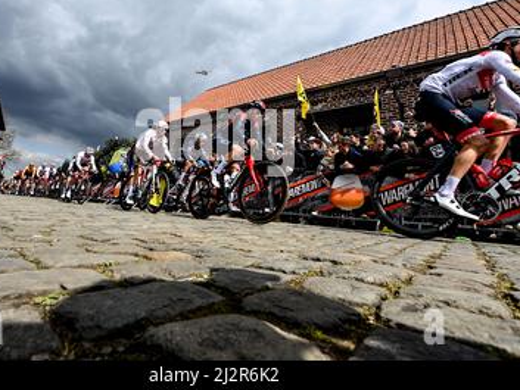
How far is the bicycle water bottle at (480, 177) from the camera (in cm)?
419.9
